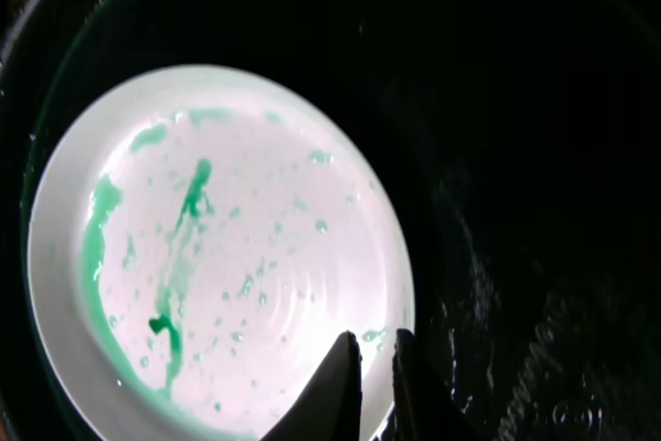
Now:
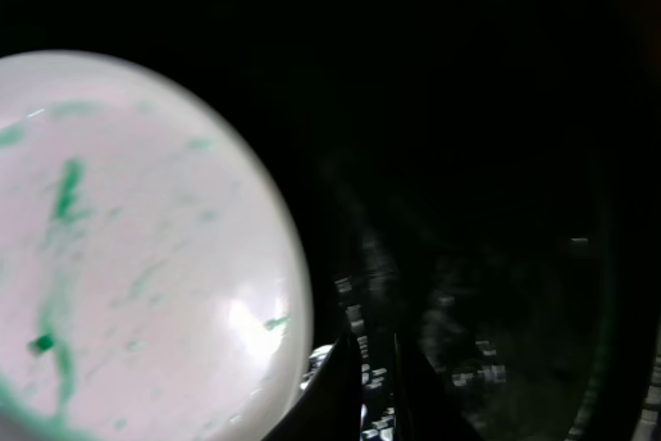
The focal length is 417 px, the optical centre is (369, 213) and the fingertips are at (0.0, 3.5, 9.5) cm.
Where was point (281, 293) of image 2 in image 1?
[383, 307]
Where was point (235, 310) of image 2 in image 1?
[336, 318]
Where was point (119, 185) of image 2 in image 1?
[243, 187]
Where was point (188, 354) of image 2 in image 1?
[287, 352]
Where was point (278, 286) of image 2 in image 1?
[381, 300]
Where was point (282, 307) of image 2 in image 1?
[382, 321]
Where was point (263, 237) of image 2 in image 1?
[371, 251]
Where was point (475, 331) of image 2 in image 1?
[582, 371]
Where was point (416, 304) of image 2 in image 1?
[520, 335]
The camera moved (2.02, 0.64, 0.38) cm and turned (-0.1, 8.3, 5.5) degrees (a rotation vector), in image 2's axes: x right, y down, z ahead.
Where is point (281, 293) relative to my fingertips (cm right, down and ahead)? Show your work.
In image 1: (383, 307)
Lens distortion: small
With the camera's turn undone = (383, 307) rotated by (0.1, -8.3, -5.5) degrees = (331, 308)
Disparity in x = 331 - 281 = 50 px
Pixels from centre = 331 - 369 = -38 px
Depth = (focal length * move right - pixels from centre * move ahead) / disparity = (417 * 2.02 - (-38) * 0.38) / 50 = (842.34 - (-14.44)) / 50 = 856.78 / 50 = 17.1 cm
Right of the camera = (x - centre x) * depth / focal length = (281 - 369) * 17.1 / 417 = -3.6 cm
Down from the camera = (y - centre y) * depth / focal length = (293 - 213) * 17.1 / 417 = 3.3 cm
Offset = (right, down, depth) - fingertips = (-3.6, 3.3, 17.1) - (0.0, 3.5, 9.5) = (-3.6, -0.2, 7.6) cm
Between the fingers? no
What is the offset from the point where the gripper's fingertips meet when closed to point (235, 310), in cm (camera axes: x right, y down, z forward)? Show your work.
In image 1: (336, 318)
Lens distortion: small
With the camera's turn undone = (336, 318) rotated by (0.1, -8.3, -5.5) degrees = (285, 325)
Disparity in x = 285 - 235 = 50 px
Pixels from centre = 285 - 369 = -84 px
Depth = (focal length * move right - pixels from centre * move ahead) / disparity = (417 * 2.02 - (-84) * 0.38) / 50 = (842.34 - (-31.92)) / 50 = 874.26 / 50 = 17.5 cm
Right of the camera = (x - centre x) * depth / focal length = (235 - 369) * 17.5 / 417 = -5.6 cm
Down from the camera = (y - centre y) * depth / focal length = (310 - 213) * 17.5 / 417 = 4.1 cm
Offset = (right, down, depth) - fingertips = (-5.6, 4.1, 17.5) - (0.0, 3.5, 9.5) = (-5.6, 0.6, 8.0) cm
Between the fingers? no
